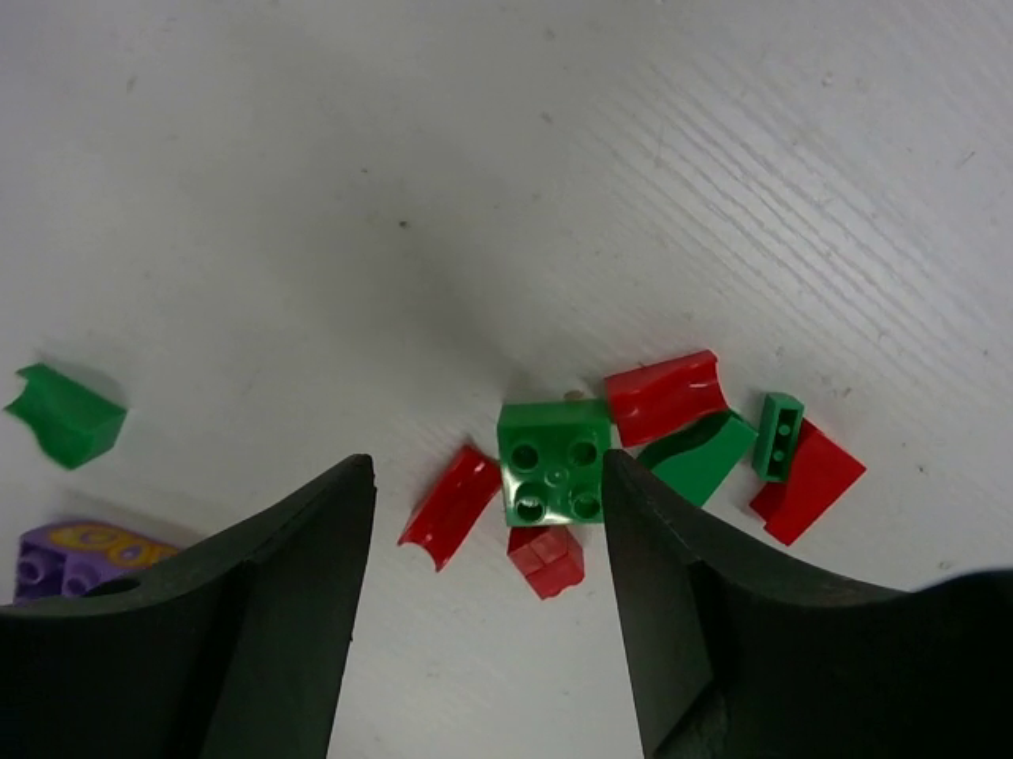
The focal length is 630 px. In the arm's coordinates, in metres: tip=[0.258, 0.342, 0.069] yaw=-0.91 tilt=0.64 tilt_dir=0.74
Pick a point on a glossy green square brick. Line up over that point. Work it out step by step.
Glossy green square brick: at (554, 443)
Going straight down, the gripper lands at: (496, 434)
Offset right in the picture ~ 0.016 m
Offset up in the picture ~ -0.002 m
Picture right, in the arm's axes = (cos(yaw), sin(yaw)) = (cos(-0.91), sin(-0.91)) = (0.614, -0.790)
Picture up, in the arm's axes = (-sin(yaw), cos(yaw)) = (0.790, 0.614)
Move = offset right * picture right + offset up * picture up = 0.016 * (0.614, -0.790) + (-0.002) * (0.790, 0.614) = (0.008, -0.014) m
Goal = tip + move = (0.258, 0.342) + (0.008, -0.014) = (0.266, 0.328) m
Length of the move = sqrt(0.008**2 + (-0.014)**2) = 0.016 m
Lined up to begin with (within 0.02 m)? 0.016 < 0.02, so yes
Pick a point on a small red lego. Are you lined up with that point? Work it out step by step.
Small red lego: at (656, 399)
Going straight down, the gripper lands at: (496, 434)
Offset right in the picture ~ 0.044 m
Offset up in the picture ~ 0.008 m
Picture right, in the arm's axes = (cos(yaw), sin(yaw)) = (cos(-0.91), sin(-0.91)) = (0.614, -0.790)
Picture up, in the arm's axes = (-sin(yaw), cos(yaw)) = (0.790, 0.614)
Move = offset right * picture right + offset up * picture up = 0.044 * (0.614, -0.790) + 0.008 * (0.790, 0.614) = (0.033, -0.030) m
Goal = tip + move = (0.258, 0.342) + (0.033, -0.030) = (0.291, 0.312) m
Length of the move = sqrt(0.033**2 + (-0.030)**2) = 0.045 m
Lined up (within 0.02 m)? 0.045 >= 0.02, so no
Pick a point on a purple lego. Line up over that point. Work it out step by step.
Purple lego: at (68, 557)
Going straight down, the gripper lands at: (496, 434)
Offset right in the picture ~ -0.138 m
Offset up in the picture ~ -0.044 m
Picture right, in the arm's axes = (cos(yaw), sin(yaw)) = (cos(-0.91), sin(-0.91)) = (0.614, -0.790)
Picture up, in the arm's axes = (-sin(yaw), cos(yaw)) = (0.790, 0.614)
Move = offset right * picture right + offset up * picture up = -0.138 * (0.614, -0.790) + (-0.044) * (0.790, 0.614) = (-0.119, 0.082) m
Goal = tip + move = (0.258, 0.342) + (-0.119, 0.082) = (0.139, 0.424) m
Length of the move = sqrt((-0.119)**2 + 0.082**2) = 0.145 m
Lined up to begin with (within 0.02 m)? 0.145 >= 0.02, so no
